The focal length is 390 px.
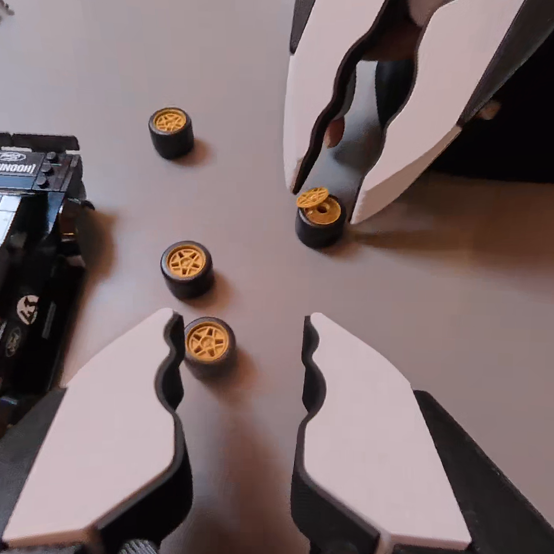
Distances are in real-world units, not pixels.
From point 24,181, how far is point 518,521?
21.4 cm

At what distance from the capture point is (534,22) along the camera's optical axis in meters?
0.156

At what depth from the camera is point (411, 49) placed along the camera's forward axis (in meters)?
0.213

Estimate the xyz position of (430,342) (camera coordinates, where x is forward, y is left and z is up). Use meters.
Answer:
(0.178, -0.068, -0.032)

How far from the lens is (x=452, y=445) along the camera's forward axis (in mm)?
76

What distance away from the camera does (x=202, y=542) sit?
12.5 centimetres

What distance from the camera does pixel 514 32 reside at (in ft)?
0.519

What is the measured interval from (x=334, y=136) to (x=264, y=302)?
0.336 ft

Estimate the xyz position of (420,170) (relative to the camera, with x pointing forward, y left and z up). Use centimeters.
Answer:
(18.0, -5.9, 4.1)

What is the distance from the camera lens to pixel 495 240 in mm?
213

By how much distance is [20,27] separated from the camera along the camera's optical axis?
29.4cm

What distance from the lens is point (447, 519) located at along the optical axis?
61 millimetres

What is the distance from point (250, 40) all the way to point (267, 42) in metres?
0.012

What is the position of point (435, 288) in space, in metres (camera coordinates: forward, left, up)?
(0.194, -0.075, -0.009)

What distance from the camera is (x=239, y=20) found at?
31.1 centimetres
